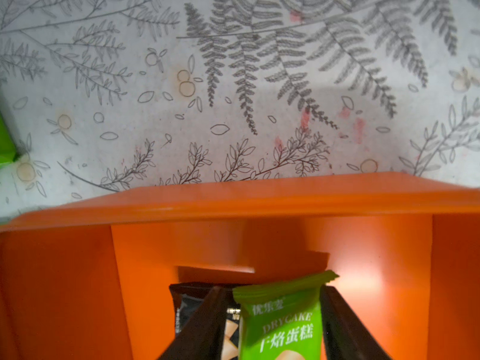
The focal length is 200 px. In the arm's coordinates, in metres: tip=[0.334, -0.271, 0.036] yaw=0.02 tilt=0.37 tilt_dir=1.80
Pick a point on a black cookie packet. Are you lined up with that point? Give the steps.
Black cookie packet: at (183, 308)
Where the gripper would land: (270, 291)
Error right in the image ≈ -0.048 m
Error up in the image ≈ -0.016 m
Image right, in the arm's axes = (cos(yaw), sin(yaw)) = (cos(0.02), sin(0.02)) = (1.000, 0.020)
Image up, in the arm's axes = (-sin(yaw), cos(yaw)) = (-0.020, 1.000)
Move = error right * image right + error up * image up = -0.048 * (1.000, 0.020) + (-0.016) * (-0.020, 1.000) = (-0.048, -0.017) m
Target = tip + move = (0.334, -0.271) + (-0.048, -0.017) = (0.286, -0.288) m
Distance to move = sqrt((-0.048)^2 + (-0.017)^2) = 0.051 m
Lined up (within 0.02 m)? 0.051 >= 0.02, so no
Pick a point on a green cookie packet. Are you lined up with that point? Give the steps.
Green cookie packet: at (282, 324)
Where the gripper would land: (270, 291)
Error right in the image ≈ 0.006 m
Error up in the image ≈ -0.014 m
Image right, in the arm's axes = (cos(yaw), sin(yaw)) = (cos(0.02), sin(0.02)) = (1.000, 0.020)
Image up, in the arm's axes = (-sin(yaw), cos(yaw)) = (-0.020, 1.000)
Move = error right * image right + error up * image up = 0.006 * (1.000, 0.020) + (-0.014) * (-0.020, 1.000) = (0.006, -0.014) m
Target = tip + move = (0.334, -0.271) + (0.006, -0.014) = (0.340, -0.285) m
Distance to move = sqrt(0.006^2 + (-0.014)^2) = 0.015 m
Lined up (within 0.02 m)? 0.015 < 0.02, so yes
